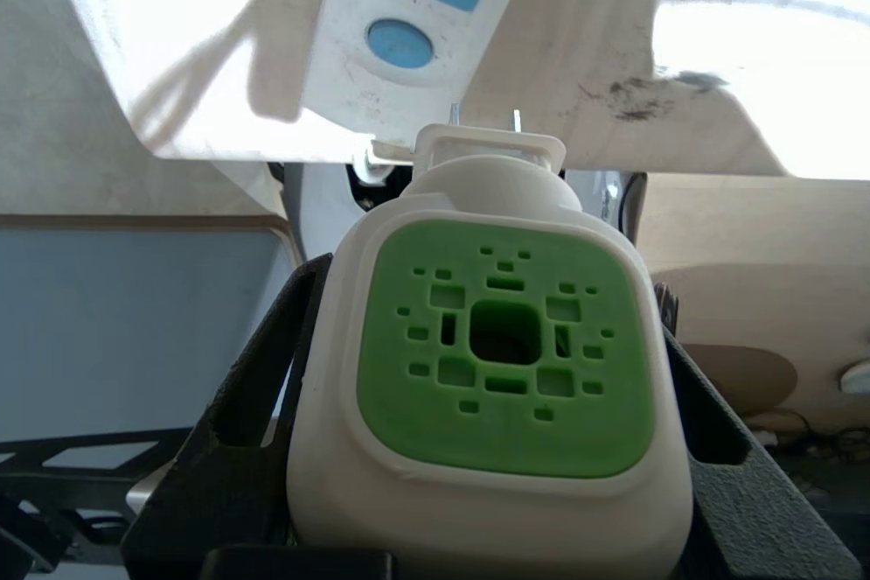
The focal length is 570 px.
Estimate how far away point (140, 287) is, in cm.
125.8
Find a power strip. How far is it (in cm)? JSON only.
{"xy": [401, 57], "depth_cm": 23.3}
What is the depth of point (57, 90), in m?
1.20
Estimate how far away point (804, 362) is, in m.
1.19
